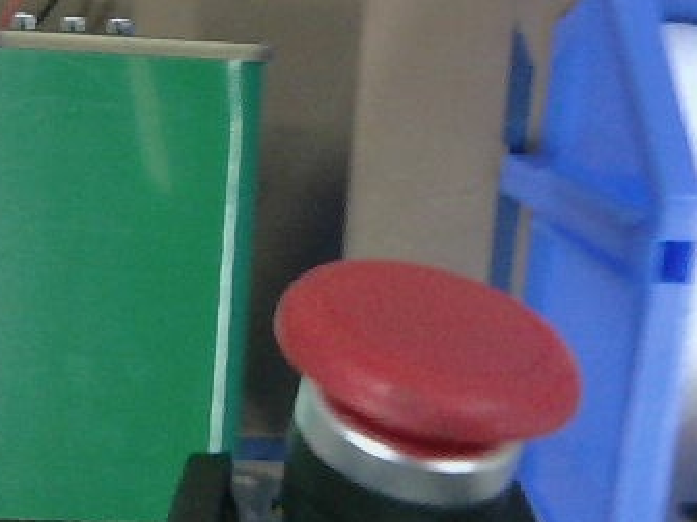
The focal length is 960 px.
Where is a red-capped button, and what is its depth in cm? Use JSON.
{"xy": [426, 357], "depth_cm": 12.5}
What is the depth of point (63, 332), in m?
0.300
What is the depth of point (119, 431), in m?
0.305
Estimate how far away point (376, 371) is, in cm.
12.1
